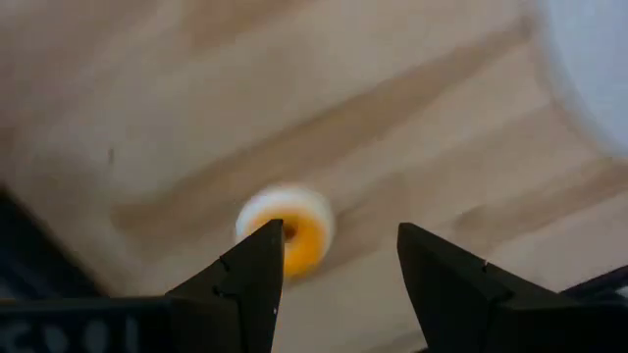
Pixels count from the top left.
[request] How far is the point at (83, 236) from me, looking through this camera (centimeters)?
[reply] 17.5 centimeters
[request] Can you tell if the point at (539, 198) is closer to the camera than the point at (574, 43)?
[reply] No
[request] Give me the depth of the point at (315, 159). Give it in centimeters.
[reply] 17.6 centimeters
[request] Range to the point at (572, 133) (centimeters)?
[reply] 19.2 centimeters
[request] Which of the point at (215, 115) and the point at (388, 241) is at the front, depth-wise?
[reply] The point at (215, 115)
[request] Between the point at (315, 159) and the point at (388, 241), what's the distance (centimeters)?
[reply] 7.7 centimeters
